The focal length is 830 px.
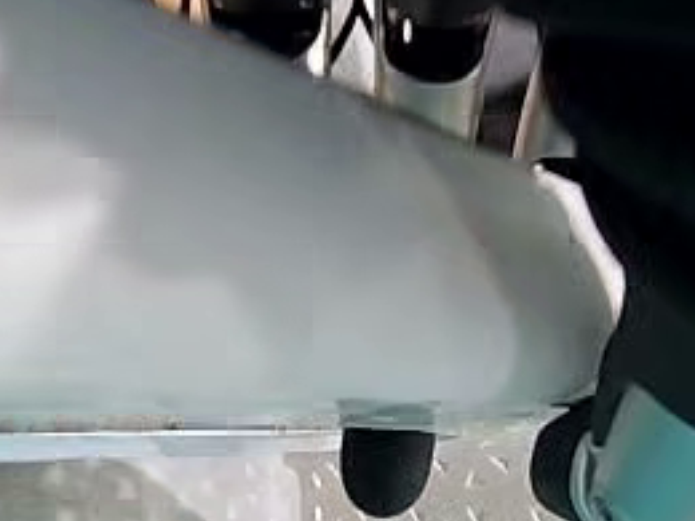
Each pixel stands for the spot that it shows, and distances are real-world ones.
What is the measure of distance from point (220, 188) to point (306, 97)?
1.4 centimetres

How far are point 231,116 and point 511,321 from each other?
44mm

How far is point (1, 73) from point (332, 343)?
0.037 metres

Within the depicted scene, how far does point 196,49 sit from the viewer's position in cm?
7.2

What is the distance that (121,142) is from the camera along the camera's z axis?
0.211ft

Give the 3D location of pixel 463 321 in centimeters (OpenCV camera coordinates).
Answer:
(1.3, 0.7, 9.4)

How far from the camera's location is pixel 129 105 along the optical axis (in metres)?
0.065

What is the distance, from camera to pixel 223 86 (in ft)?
0.237

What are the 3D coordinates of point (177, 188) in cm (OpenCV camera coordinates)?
(-1.3, -0.5, 6.8)

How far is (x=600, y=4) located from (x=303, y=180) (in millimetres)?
31

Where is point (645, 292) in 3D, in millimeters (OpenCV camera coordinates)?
(25, 3, 68)

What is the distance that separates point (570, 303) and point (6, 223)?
7.4 cm

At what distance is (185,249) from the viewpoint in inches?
2.70

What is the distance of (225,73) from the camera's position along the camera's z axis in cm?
7.3

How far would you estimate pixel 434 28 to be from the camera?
134mm

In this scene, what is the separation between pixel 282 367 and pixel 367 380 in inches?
0.51

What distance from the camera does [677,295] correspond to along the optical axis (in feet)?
0.212

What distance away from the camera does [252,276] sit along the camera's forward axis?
0.242ft
